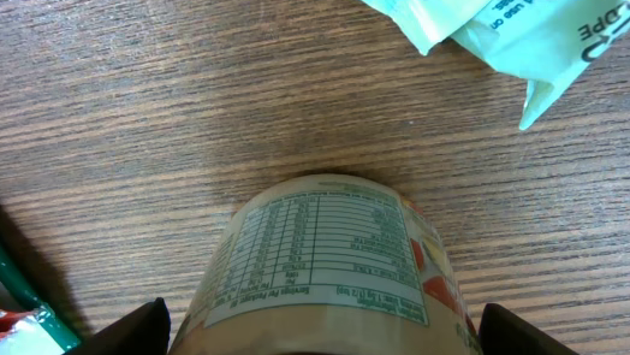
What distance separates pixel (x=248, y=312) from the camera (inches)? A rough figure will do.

3

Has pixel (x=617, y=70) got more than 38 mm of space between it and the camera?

yes

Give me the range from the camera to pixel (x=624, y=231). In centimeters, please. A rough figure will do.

11

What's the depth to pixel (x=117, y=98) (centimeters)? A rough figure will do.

10

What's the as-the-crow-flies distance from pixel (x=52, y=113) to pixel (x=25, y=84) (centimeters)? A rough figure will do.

1

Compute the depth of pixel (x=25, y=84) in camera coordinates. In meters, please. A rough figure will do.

0.10

